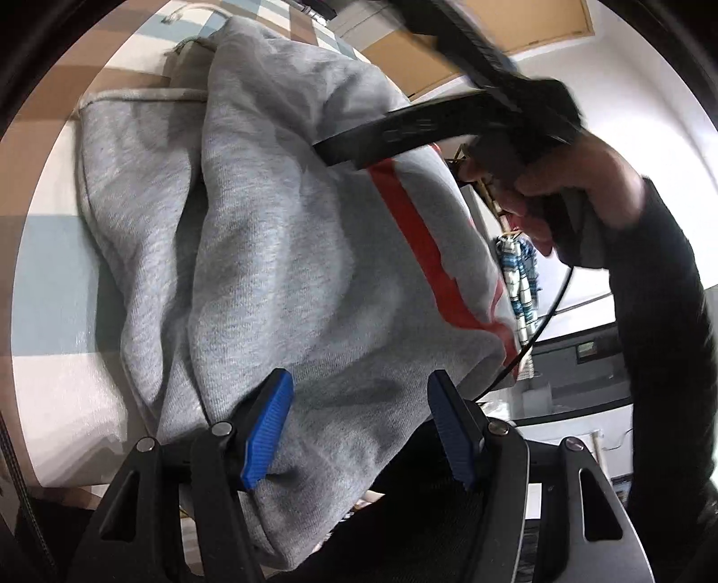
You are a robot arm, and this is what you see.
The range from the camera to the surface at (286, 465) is 9.8 cm.
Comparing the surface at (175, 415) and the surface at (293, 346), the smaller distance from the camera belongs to the surface at (175, 415).
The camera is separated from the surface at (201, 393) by 8.6 cm.
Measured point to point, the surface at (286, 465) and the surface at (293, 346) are 5.2 cm apart.
